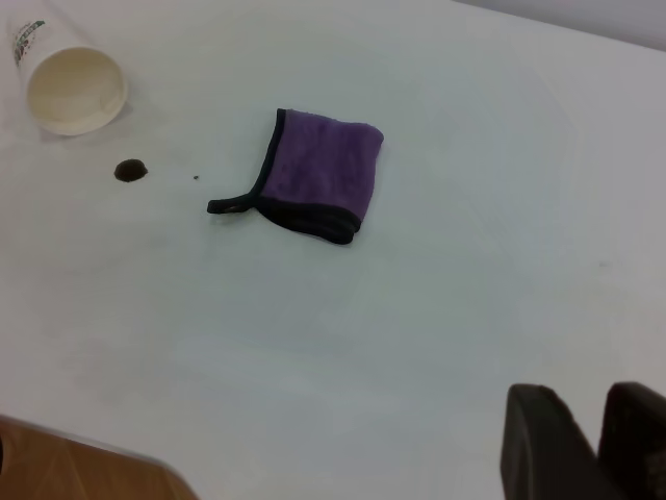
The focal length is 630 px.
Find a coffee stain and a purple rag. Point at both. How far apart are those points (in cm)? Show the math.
Coffee stain: pixel (130, 171), depth ≈ 57.6 cm
Purple rag: pixel (317, 172), depth ≈ 57.5 cm
Difference across the image ≈ 17.0 cm
Depth difference = 57.6 - 57.5 = 0.1 cm
Distance = √(difference across the image² + depth difference²) = √(17.0² + 0.1²) = 17.0 cm
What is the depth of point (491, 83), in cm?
67.2
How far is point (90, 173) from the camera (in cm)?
57.1
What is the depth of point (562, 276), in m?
0.55
